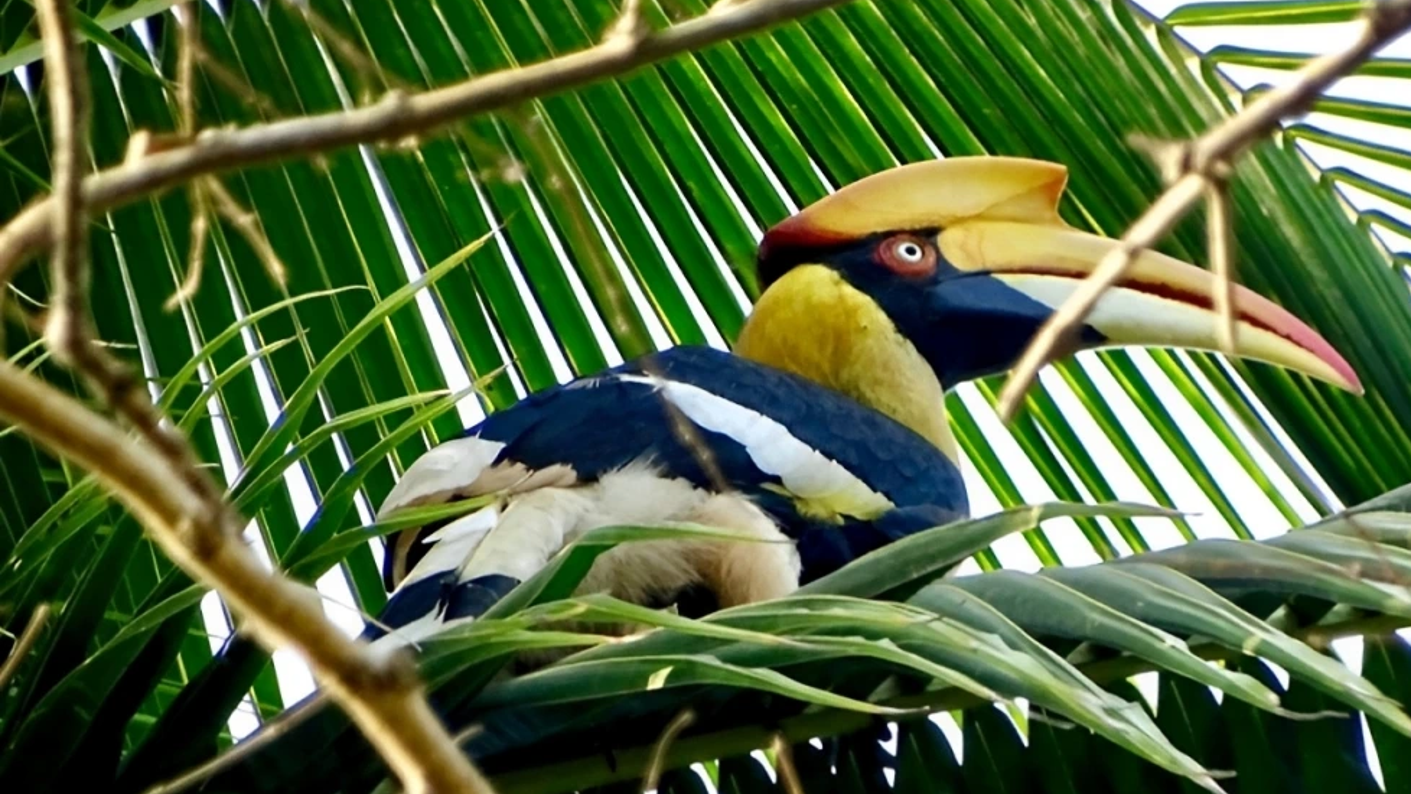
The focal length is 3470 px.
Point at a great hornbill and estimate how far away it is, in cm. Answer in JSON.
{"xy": [799, 402], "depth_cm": 200.4}
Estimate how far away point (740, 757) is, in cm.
153.1
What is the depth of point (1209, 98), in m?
2.172
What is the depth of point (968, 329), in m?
2.224
